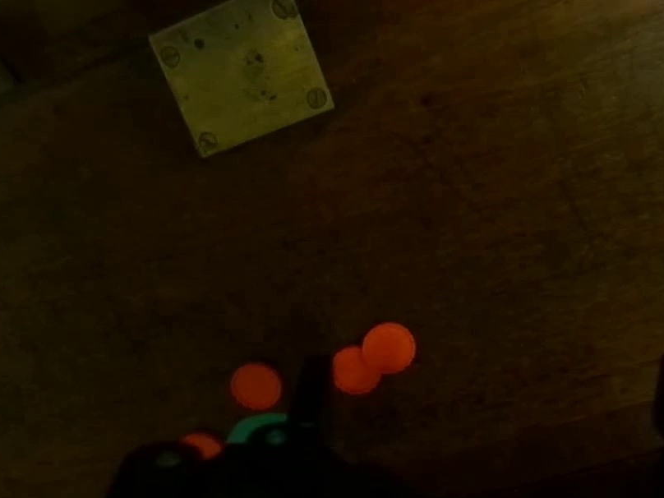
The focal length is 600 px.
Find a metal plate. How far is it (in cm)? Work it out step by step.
Pixel: (243, 78)
Edge pixels: (173, 95), (311, 43)
Span in pixels = √((311 − 173)² + (95 − 43)²) = 147 px
Actual span ≈ 7.8 cm
Depth = focal length × actual span ÷ span in pixels = 600 × 7.8 ÷ 147 = 31.8 cm
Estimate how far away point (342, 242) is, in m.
0.34
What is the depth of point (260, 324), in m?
0.37
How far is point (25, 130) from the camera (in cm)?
33.0
